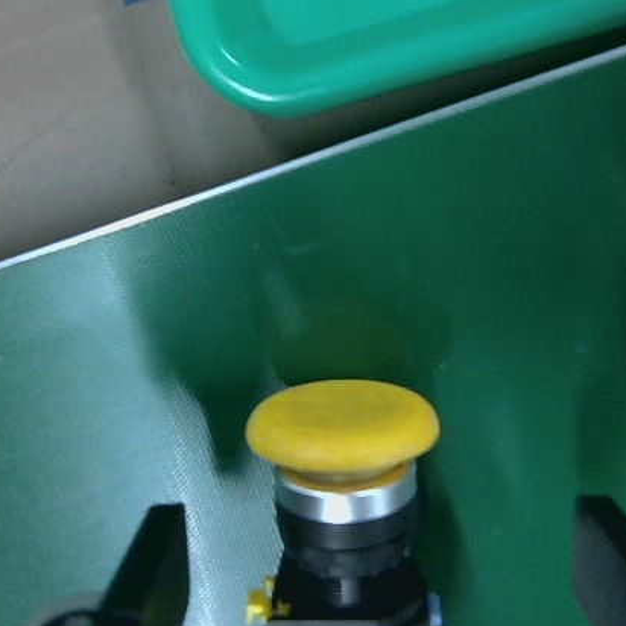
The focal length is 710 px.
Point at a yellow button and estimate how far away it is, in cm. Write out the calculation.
Position in the image: (342, 430)
Edges: (246, 430), (438, 430)
Apparent span = 438 - 246 = 192 px
Physical span ~ 3.9 cm
Depth = focal length * physical span / apparent span = 710 * 3.9 / 192 = 14.4 cm
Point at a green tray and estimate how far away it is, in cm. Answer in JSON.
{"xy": [322, 5], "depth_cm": 21.1}
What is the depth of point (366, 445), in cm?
13.6
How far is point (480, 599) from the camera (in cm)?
16.4
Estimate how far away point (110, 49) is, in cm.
21.6
